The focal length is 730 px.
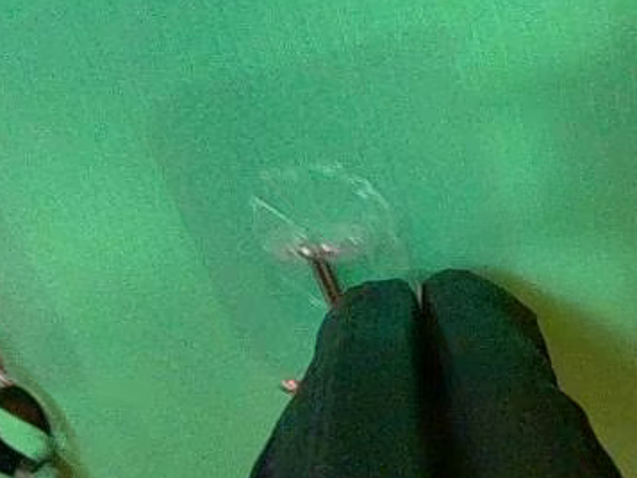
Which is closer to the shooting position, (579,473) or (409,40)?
(579,473)

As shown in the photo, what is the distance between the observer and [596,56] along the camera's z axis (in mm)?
77

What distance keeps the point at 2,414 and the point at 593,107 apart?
15.9 centimetres

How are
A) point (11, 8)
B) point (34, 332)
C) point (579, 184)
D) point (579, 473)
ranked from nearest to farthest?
1. point (579, 473)
2. point (579, 184)
3. point (11, 8)
4. point (34, 332)

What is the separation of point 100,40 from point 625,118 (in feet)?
0.247

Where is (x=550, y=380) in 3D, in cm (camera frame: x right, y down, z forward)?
(2.5, 1.5, 7.8)

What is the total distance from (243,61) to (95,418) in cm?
10.3

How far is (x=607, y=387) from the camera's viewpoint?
0.097 metres

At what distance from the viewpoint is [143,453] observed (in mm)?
166

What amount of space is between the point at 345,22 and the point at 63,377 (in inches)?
4.45

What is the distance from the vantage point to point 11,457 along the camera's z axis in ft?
0.582

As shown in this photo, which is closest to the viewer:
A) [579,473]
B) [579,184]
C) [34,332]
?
[579,473]

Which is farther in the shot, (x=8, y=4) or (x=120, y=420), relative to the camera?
(x=120, y=420)

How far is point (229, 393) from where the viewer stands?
5.39 inches

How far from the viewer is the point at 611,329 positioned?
0.092 metres

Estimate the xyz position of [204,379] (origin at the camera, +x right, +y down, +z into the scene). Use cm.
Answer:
(-2.2, 2.7, 13.8)

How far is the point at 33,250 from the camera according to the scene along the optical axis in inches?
5.73

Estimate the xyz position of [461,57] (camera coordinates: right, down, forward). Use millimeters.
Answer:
(17, -21, 85)

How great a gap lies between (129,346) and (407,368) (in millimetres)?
81

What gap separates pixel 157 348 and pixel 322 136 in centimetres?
6.3

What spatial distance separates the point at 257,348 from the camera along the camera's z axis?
126 millimetres

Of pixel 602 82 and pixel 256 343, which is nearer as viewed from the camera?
pixel 602 82

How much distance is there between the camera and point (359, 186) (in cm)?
10.1
